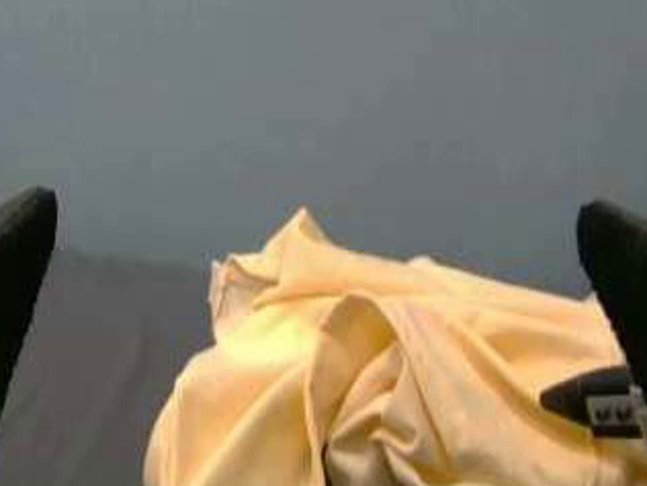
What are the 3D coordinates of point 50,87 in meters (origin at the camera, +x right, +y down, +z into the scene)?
(-0.316, -0.135, 0.736)

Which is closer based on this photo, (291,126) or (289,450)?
(289,450)

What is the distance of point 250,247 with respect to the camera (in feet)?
2.499

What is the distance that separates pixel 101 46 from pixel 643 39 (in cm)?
57.5

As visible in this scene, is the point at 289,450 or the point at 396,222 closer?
the point at 289,450

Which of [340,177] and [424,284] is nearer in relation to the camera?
[424,284]

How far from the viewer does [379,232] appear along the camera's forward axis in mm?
753

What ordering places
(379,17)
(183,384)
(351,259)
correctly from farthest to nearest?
(379,17) > (351,259) > (183,384)

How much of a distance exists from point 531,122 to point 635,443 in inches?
15.71

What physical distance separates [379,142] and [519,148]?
0.147 m

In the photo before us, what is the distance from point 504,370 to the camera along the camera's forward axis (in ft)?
1.275

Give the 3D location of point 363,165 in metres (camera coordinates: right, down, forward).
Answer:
(0.042, -0.064, 0.738)

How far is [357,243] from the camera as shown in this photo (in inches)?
29.79

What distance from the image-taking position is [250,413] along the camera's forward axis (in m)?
0.378

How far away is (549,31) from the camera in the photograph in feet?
2.310

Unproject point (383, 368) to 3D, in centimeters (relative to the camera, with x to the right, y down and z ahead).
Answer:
(3.4, 5.5, 39.6)

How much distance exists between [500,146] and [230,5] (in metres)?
0.312

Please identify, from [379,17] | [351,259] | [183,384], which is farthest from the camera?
[379,17]

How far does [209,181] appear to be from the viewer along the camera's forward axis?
2.462 feet

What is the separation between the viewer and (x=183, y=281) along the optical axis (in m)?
0.685

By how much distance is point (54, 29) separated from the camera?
2.372 feet

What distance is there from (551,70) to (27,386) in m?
0.556

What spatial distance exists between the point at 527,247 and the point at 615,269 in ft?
2.124
